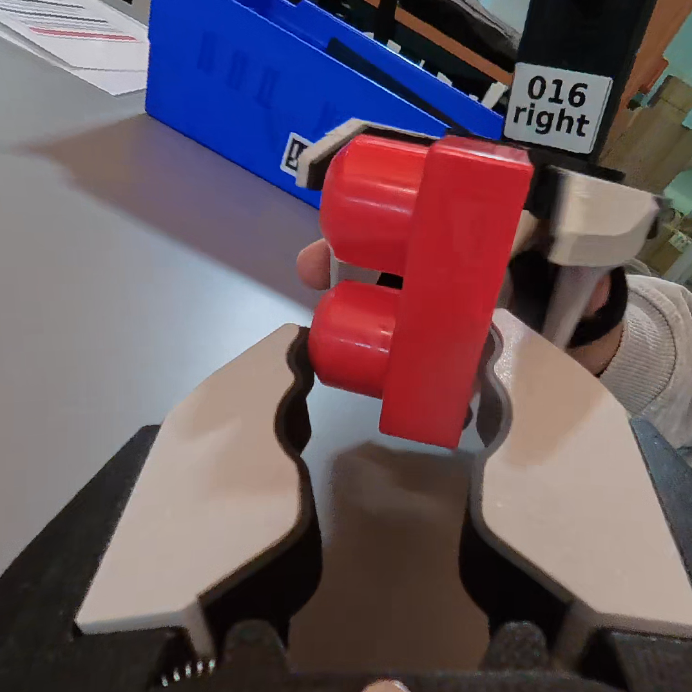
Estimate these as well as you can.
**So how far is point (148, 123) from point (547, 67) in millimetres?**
307 mm

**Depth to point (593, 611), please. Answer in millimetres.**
59 mm

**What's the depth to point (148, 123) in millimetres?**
407 mm

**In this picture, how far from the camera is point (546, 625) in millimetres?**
63 mm

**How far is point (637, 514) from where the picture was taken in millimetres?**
70 mm

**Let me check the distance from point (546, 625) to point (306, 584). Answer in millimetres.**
35 mm

